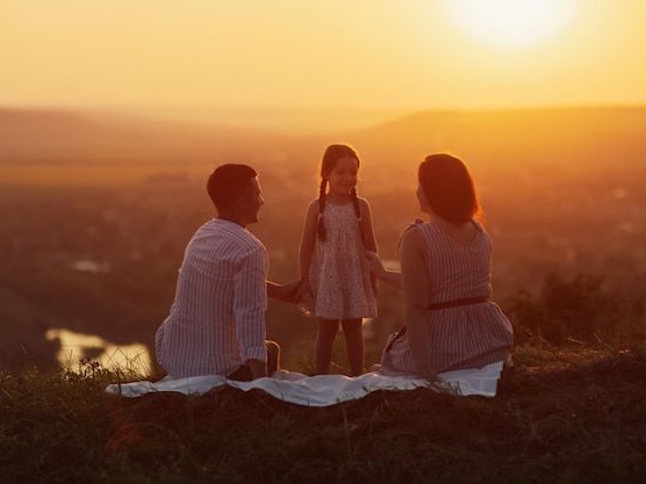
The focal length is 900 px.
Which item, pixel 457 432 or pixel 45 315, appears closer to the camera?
pixel 457 432

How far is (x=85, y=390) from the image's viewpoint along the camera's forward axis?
5.84 meters

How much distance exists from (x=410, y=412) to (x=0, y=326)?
3305 cm

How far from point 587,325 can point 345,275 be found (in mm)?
3941

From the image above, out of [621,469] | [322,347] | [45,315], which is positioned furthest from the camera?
[45,315]

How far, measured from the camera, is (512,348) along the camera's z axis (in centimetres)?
657

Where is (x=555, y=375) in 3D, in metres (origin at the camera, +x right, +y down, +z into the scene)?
(1.46, 0.84, 5.64)

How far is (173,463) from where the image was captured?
4.73 m

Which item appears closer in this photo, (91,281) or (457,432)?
(457,432)

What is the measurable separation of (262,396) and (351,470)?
3.26 feet

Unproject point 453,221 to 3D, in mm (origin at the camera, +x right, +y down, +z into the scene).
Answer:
(820, -131, 5639)

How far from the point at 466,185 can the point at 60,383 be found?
9.73ft

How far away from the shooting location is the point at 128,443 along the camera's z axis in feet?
16.6

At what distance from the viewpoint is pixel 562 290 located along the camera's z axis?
1090 cm

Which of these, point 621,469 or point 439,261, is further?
point 439,261

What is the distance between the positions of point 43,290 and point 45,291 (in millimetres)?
363

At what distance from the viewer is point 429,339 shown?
18.8 feet

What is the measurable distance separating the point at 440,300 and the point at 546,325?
410 cm

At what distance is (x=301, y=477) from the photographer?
4.62 meters

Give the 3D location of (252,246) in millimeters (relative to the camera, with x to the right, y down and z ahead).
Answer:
(-433, 29, 5530)

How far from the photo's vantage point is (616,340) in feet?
21.1

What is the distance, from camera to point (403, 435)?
494cm

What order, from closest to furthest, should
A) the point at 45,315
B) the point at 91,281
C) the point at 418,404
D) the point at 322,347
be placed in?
the point at 418,404 → the point at 322,347 → the point at 45,315 → the point at 91,281
